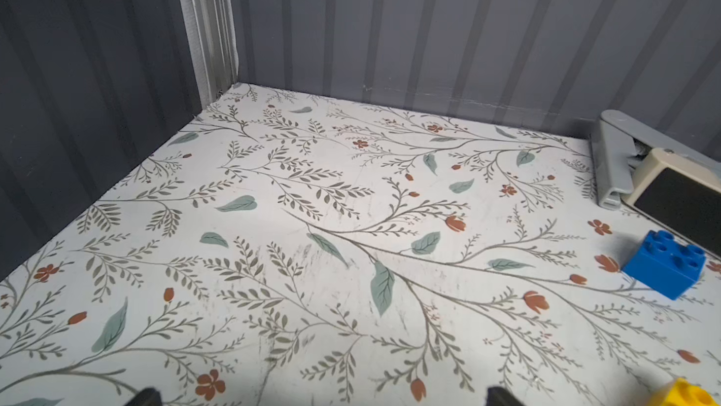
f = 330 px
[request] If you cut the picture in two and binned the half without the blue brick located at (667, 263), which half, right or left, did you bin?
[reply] left
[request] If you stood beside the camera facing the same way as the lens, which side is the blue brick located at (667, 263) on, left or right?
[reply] right
